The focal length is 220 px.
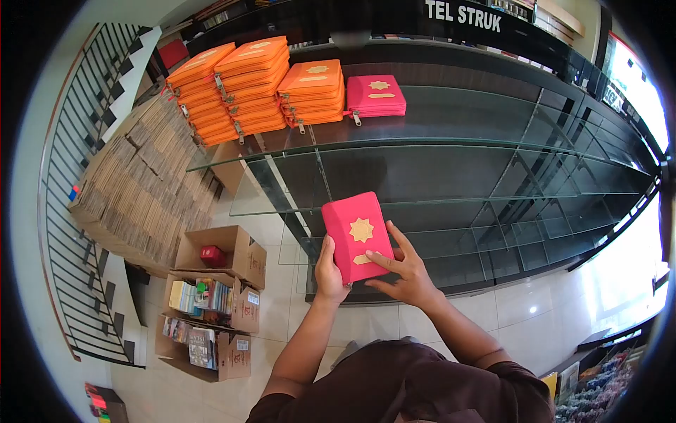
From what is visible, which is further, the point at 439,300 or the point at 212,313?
the point at 212,313

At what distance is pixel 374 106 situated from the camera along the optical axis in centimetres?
34.8

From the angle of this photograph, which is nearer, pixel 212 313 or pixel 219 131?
pixel 219 131

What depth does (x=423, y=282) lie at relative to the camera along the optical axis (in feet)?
1.148

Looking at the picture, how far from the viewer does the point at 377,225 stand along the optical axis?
387mm

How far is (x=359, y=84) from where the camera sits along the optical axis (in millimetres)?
402

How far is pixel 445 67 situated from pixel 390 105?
231 mm

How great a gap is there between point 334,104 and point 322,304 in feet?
1.167

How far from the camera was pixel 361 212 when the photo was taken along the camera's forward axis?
39.5cm

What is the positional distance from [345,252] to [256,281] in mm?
1379

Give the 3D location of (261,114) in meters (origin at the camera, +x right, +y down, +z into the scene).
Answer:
(-0.152, -0.184, 0.357)

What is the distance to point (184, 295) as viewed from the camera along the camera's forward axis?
1176mm

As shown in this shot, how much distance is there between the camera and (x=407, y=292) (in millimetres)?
350

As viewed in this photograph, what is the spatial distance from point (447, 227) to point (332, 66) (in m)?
0.985

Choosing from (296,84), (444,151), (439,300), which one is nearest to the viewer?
(296,84)

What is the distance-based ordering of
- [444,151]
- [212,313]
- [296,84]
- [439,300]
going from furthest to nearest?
[212,313] → [444,151] → [439,300] → [296,84]

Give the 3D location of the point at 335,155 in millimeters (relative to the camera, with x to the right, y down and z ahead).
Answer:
(-25, -185, 686)

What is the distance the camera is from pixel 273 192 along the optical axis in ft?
2.622

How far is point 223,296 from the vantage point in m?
1.380

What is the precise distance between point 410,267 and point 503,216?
3.294 feet

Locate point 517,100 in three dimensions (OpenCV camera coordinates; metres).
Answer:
(0.528, -0.338, 0.430)

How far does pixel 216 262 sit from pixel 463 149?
6.476ft
